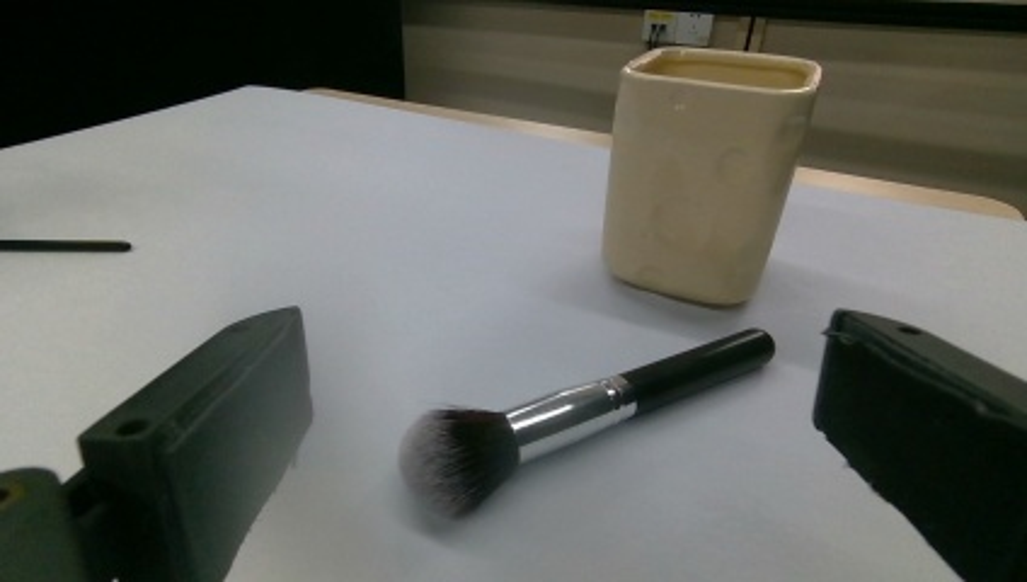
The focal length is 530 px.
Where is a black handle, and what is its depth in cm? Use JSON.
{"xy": [703, 367], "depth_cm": 21.4}
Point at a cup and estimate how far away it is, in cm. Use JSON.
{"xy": [715, 105], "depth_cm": 21.4}
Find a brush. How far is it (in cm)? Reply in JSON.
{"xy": [466, 447], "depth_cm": 17.0}
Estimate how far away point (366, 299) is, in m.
0.277
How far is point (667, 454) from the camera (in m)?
0.194
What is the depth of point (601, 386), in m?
0.201
